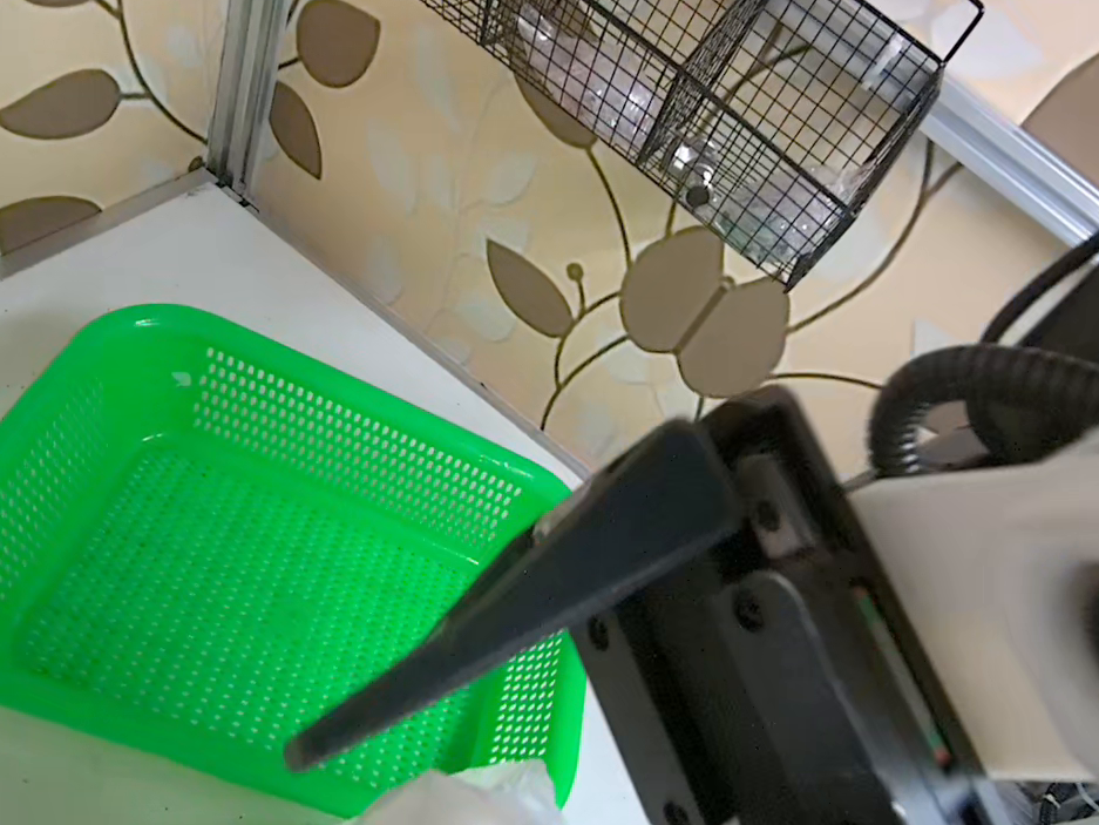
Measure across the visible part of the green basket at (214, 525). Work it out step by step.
Physical size ≈ 25.9 cm
Opposite edges: (201, 769), (336, 371)
Size in pixels = √((336 − 201)² + (769 − 371)²) = 420 px
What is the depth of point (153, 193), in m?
0.731
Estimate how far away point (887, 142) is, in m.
0.501
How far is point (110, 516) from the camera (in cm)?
53.0
